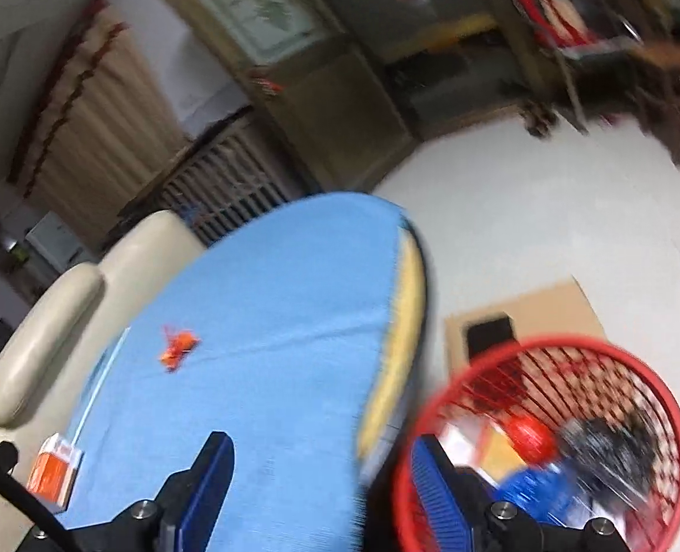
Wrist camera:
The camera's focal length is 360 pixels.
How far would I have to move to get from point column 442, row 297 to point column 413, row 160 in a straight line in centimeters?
Roughly 141 centimeters
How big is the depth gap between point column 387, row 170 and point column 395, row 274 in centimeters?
Roughly 191 centimeters
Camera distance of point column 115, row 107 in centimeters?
Roughly 257 centimeters
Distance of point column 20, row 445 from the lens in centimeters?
Roughly 53 centimeters
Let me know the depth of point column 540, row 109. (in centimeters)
Roughly 191 centimeters
